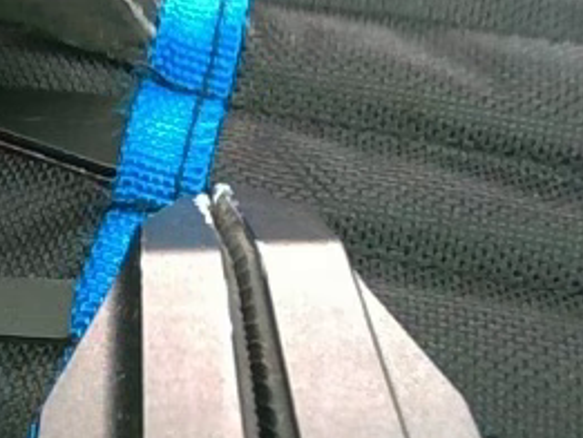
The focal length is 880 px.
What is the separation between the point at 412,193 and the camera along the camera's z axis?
0.401 feet

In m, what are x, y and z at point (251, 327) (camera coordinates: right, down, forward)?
(-0.003, 0.009, 0.071)

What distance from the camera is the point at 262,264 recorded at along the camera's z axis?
0.248ft

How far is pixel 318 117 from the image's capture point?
0.127 metres

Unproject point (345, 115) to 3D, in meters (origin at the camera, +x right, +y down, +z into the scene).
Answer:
(0.007, -0.015, 0.127)

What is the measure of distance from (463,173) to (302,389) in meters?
0.066

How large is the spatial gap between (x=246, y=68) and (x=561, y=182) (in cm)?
4.5

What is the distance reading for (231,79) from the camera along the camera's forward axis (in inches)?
4.97

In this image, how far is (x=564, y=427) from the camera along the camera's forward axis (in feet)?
0.355

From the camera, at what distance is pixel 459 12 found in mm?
144

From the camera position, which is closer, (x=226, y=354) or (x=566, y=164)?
(x=226, y=354)

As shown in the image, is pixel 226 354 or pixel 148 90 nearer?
pixel 226 354

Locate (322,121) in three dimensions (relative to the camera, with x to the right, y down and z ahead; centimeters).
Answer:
(0.4, -1.4, 12.6)

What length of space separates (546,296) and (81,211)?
60mm

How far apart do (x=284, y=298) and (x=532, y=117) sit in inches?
2.76

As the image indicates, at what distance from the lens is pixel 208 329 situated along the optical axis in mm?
69

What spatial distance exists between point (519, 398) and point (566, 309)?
0.049 feet

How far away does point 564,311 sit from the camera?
11.7cm

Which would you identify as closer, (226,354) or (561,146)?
(226,354)

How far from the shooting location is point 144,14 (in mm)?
122
